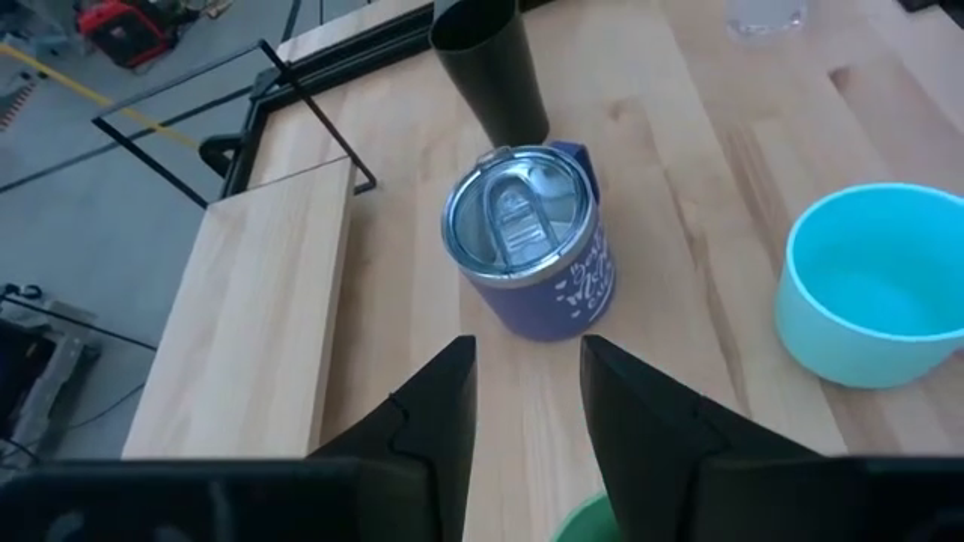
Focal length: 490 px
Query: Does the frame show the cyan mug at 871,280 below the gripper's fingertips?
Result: no
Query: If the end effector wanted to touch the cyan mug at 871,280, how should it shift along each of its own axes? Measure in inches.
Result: right: 8.8 inches, down: 1.8 inches, forward: 7.0 inches
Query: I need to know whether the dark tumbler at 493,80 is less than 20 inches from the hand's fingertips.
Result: yes
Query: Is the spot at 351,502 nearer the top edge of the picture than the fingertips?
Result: no
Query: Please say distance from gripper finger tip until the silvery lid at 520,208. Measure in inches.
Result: approx. 8.3 inches
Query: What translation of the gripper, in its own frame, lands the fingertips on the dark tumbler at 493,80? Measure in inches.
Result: left: 0.2 inches, up: 2.8 inches, forward: 12.9 inches
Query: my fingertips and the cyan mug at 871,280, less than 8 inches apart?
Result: no
